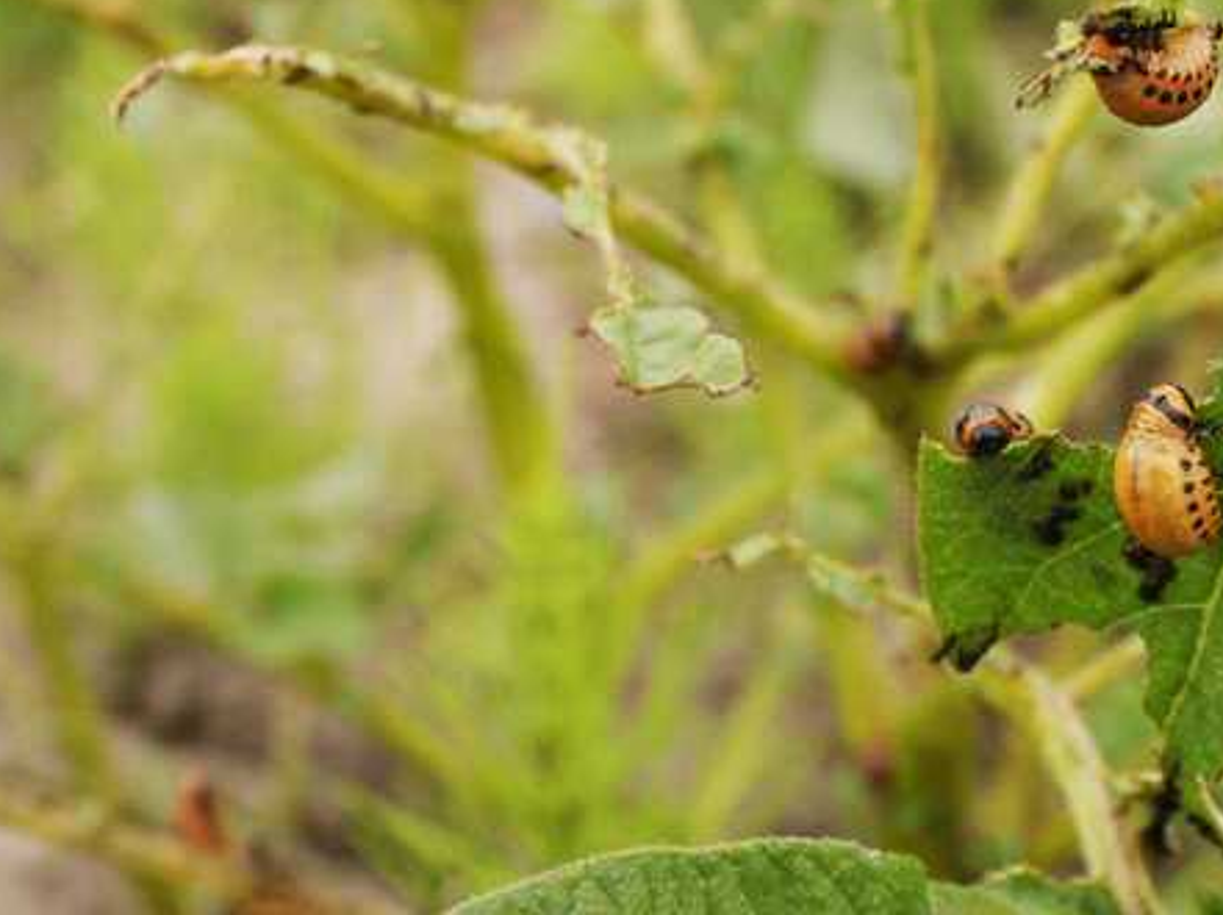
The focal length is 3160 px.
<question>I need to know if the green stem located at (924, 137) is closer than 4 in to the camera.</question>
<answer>no</answer>
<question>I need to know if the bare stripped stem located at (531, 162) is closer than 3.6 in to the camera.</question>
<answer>no</answer>
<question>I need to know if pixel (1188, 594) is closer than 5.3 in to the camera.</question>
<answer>no</answer>
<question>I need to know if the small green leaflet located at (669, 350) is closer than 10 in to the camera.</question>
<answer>yes</answer>
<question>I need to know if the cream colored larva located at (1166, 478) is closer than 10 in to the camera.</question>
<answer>yes</answer>
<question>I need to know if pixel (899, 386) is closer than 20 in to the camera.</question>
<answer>yes</answer>
